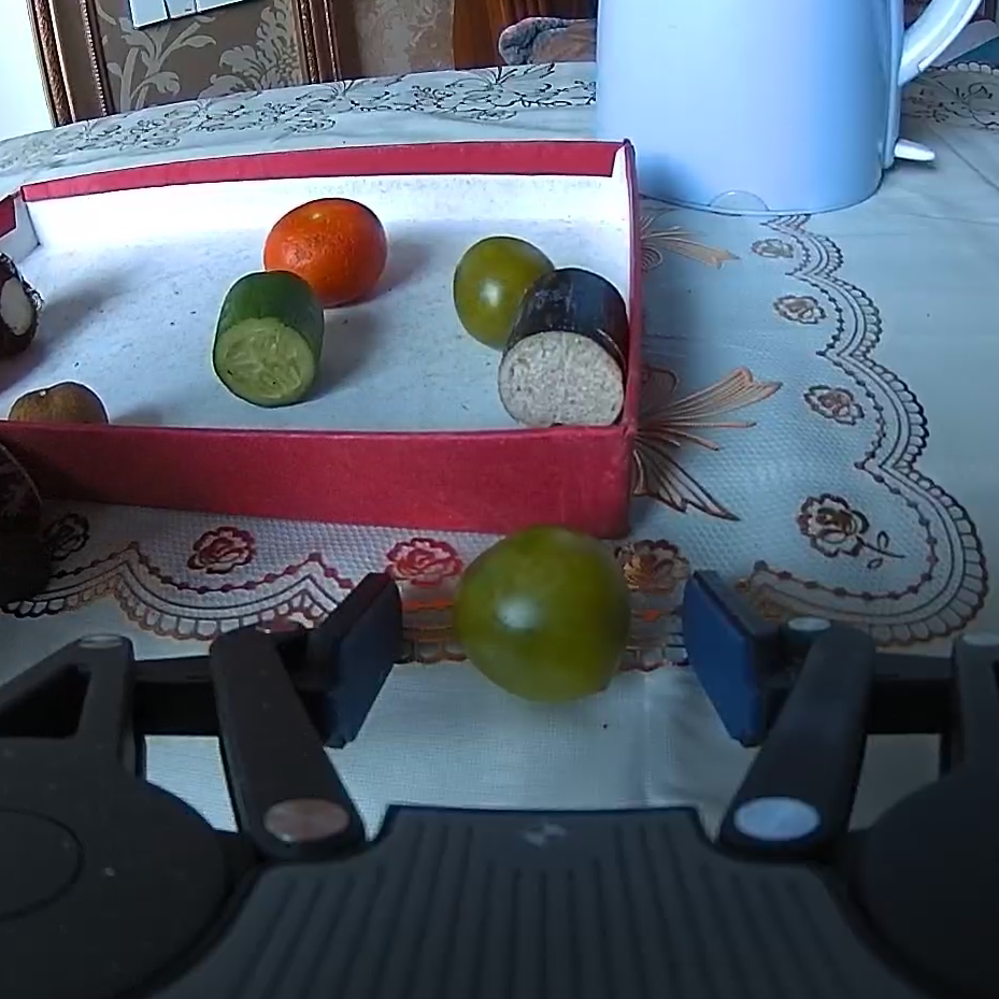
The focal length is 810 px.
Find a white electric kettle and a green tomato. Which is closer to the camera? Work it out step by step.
White electric kettle: at (754, 51), depth ≈ 31.5 cm
Green tomato: at (544, 604), depth ≈ 13.9 cm
Compare the depths: 13.9 < 31.5
Closer to the camera: green tomato
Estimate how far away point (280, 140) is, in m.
0.469
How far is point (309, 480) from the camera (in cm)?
18.1
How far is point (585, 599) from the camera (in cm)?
14.0
